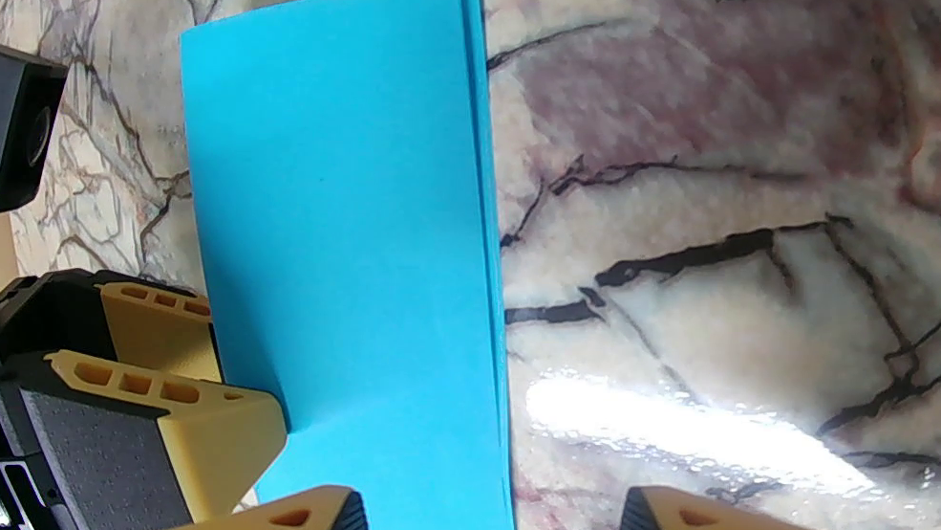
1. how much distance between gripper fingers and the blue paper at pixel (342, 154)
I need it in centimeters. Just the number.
8.5
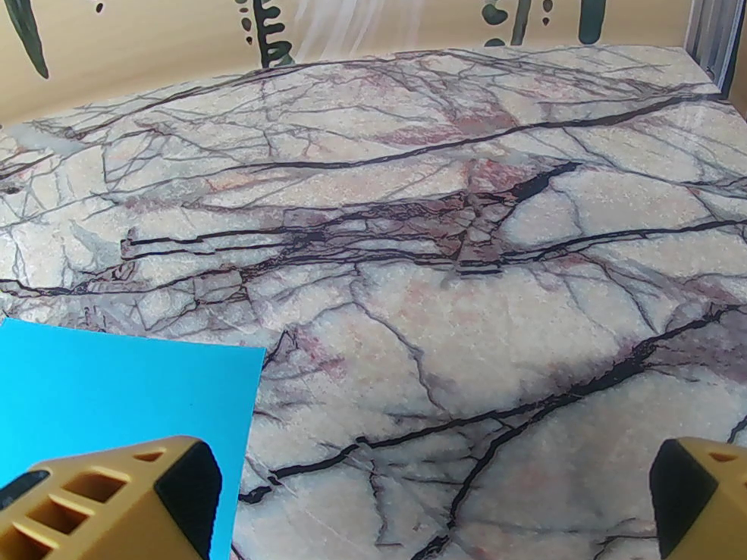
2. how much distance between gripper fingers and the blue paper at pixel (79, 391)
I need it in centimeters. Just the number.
21.2
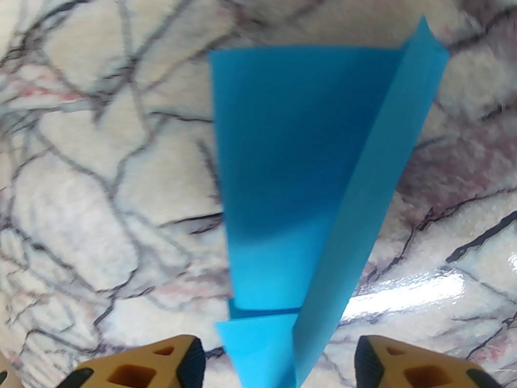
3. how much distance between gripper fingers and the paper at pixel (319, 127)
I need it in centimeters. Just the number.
7.1
